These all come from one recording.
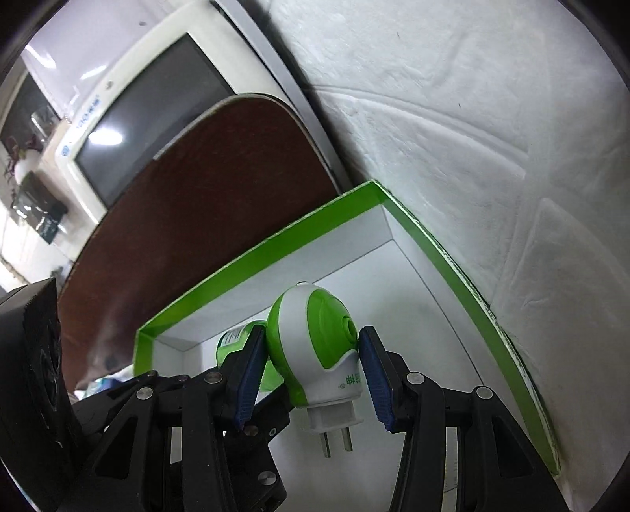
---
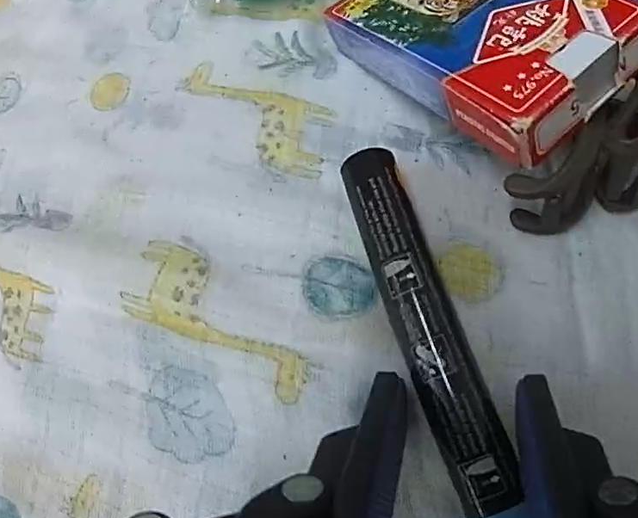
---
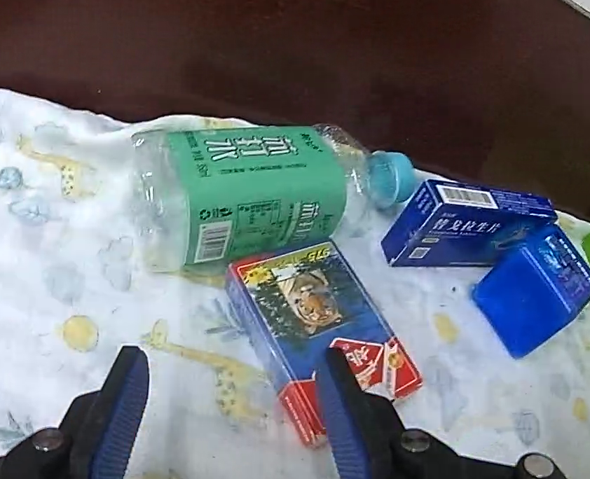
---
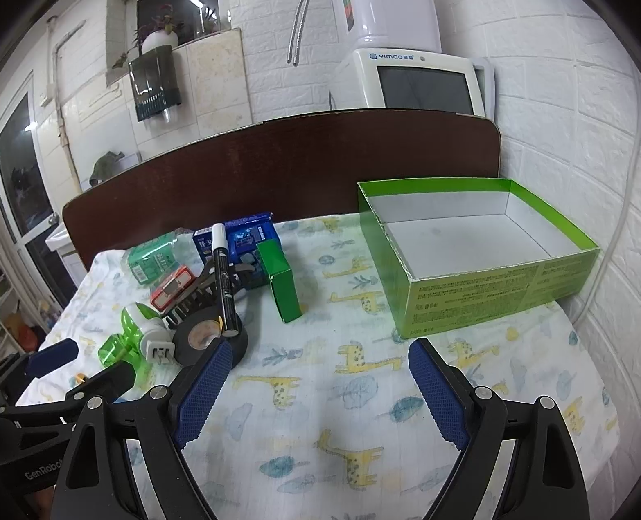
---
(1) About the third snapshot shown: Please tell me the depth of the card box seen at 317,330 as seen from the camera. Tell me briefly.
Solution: Estimated at 18 cm.
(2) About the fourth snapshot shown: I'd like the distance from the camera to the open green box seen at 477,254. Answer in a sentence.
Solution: It's about 28 cm away.
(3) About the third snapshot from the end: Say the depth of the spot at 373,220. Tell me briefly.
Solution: Close to 13 cm.
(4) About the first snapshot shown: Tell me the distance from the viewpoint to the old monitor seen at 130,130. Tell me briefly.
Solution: Approximately 13 cm.
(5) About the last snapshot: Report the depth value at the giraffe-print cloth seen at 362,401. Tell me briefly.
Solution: Looks like 16 cm.
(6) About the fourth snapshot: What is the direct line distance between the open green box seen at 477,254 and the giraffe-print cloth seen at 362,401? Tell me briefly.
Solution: ~24 cm
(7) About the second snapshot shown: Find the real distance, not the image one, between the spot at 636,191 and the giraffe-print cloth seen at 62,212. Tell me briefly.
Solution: Around 18 cm, point to point.
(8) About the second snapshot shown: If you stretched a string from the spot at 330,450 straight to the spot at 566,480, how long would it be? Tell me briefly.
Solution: About 4 cm apart.
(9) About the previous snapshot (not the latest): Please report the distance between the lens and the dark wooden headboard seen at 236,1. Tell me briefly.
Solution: 19 cm, roughly.
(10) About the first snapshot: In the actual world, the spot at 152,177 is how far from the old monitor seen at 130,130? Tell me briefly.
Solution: roughly 7 cm
